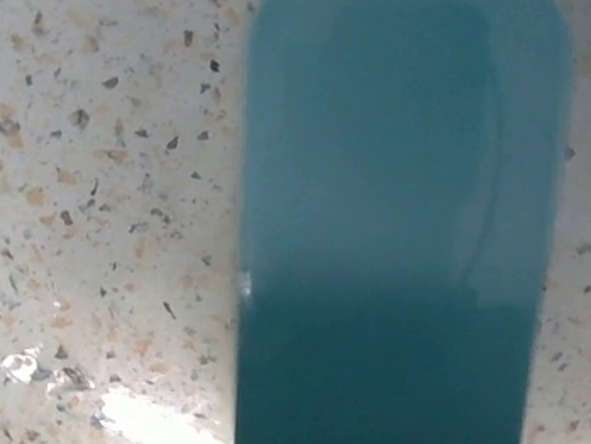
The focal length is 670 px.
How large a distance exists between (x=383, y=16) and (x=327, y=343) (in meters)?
0.035

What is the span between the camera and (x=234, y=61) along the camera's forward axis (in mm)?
129

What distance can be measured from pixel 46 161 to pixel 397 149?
0.087 meters

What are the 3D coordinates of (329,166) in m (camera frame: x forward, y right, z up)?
(0.070, 0.004, 0.006)

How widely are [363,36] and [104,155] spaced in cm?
7.8

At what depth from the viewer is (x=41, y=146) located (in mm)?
134

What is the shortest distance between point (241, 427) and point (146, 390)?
65 mm

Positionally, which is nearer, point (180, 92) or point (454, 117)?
point (454, 117)

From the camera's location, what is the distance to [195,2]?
129 millimetres

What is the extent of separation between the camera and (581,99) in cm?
12.3

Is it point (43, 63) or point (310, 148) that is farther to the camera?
point (43, 63)

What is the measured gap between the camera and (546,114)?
0.220 feet

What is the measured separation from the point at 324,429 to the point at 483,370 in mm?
19

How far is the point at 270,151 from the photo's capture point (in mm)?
71

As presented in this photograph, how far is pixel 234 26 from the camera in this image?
0.421 feet

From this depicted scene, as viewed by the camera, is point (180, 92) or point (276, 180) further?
point (180, 92)

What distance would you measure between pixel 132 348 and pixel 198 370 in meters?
0.014

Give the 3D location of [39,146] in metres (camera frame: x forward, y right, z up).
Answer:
(0.134, -0.049, 0.015)

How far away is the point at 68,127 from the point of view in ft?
0.436

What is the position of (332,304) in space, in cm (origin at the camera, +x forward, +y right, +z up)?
(7.3, 0.4, -0.9)

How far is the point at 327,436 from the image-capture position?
7.5 cm
